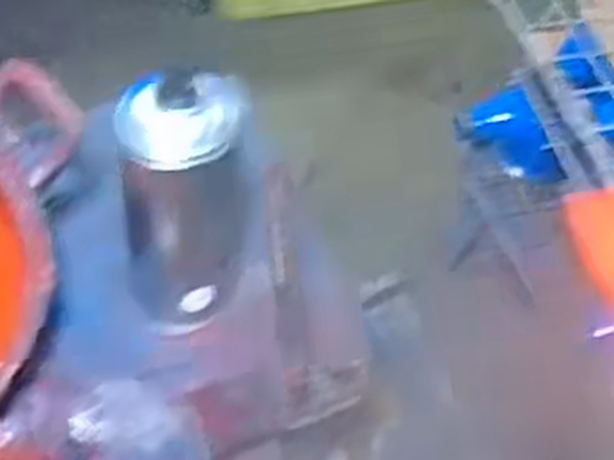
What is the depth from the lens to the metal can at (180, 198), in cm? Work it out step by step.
Opposite edges: (180, 69), (180, 327)
True size across the line of sight ≈ 14.8 cm
Size in pixels = 327 - 69 = 258 px
Focal length ≈ 1100 px
Distance from the camera = focal length * true size / size in pixels = 1100 * 14.8 / 258 = 63.1 cm
